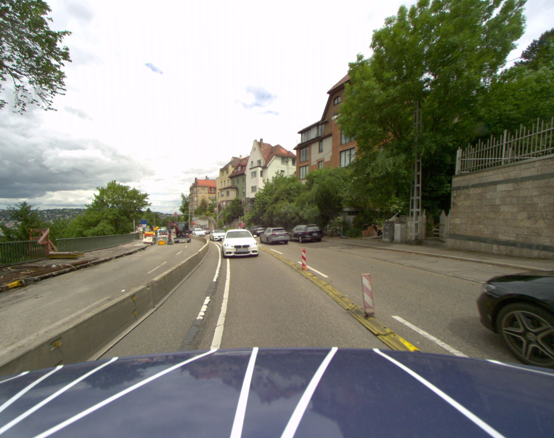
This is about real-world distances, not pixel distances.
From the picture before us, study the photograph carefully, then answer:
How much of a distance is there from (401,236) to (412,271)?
6.88 metres

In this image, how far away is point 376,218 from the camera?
21.7 meters

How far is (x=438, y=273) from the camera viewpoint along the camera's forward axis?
24.9 ft

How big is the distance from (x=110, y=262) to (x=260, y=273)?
10.1 meters

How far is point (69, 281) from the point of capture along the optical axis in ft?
25.4

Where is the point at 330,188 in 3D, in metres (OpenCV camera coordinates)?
(4.60, -2.61, 21.26)

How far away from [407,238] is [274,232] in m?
8.83

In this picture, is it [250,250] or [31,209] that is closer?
[250,250]

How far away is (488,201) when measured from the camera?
32.5ft

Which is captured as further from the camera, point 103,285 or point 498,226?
point 498,226

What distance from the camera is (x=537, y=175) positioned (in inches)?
325

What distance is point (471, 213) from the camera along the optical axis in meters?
10.7

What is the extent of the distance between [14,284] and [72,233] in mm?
31040

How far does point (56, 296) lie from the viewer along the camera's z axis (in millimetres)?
5785

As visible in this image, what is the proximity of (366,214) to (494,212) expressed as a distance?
35.2 feet

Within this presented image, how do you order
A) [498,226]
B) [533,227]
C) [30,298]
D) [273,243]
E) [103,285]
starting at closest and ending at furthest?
[30,298], [103,285], [533,227], [498,226], [273,243]

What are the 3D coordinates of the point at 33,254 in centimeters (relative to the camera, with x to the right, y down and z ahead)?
(-1262, 183, 1090)

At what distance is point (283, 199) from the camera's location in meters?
35.7

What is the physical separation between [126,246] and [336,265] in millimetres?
20793

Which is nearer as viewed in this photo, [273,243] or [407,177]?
[407,177]

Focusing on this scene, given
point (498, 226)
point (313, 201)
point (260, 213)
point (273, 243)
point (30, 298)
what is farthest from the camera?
point (260, 213)

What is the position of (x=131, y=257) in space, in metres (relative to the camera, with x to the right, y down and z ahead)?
(-9.32, 2.46, 14.00)

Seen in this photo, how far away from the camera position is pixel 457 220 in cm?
1140
